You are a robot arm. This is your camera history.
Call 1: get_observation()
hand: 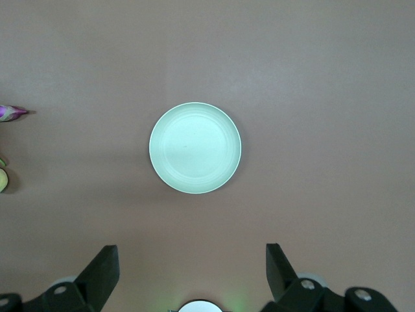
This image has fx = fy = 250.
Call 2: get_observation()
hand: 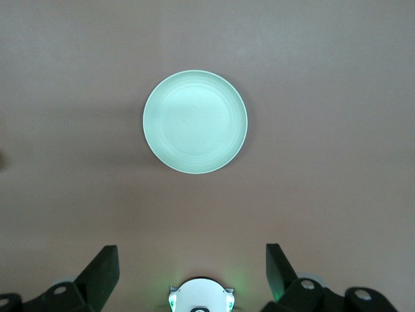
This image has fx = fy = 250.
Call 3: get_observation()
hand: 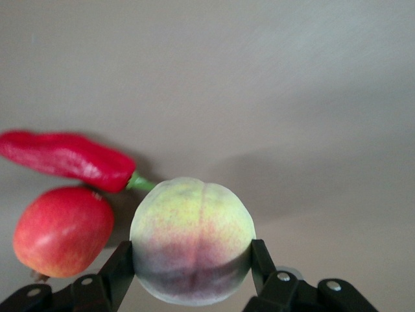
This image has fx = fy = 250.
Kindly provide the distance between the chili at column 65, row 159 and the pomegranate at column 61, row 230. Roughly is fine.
approx. 6 cm
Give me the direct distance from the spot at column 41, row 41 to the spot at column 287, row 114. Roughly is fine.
approx. 24 cm
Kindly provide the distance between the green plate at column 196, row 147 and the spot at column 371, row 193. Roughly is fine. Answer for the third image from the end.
approx. 48 cm
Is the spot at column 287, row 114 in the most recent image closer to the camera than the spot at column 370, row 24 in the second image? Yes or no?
yes
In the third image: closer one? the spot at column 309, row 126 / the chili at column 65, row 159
the chili at column 65, row 159
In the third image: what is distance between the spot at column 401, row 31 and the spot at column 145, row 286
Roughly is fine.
approx. 31 cm
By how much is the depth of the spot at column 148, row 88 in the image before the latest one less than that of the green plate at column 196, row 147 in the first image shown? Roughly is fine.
9 cm
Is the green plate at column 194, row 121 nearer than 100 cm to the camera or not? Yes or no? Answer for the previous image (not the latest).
yes
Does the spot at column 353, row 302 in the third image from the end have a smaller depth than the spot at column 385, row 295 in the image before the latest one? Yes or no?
yes
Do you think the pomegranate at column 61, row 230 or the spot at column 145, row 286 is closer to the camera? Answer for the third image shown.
the spot at column 145, row 286
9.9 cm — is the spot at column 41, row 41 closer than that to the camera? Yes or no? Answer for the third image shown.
no
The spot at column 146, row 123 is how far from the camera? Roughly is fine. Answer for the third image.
approx. 25 cm
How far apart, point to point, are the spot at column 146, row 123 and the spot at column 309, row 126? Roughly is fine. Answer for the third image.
approx. 16 cm
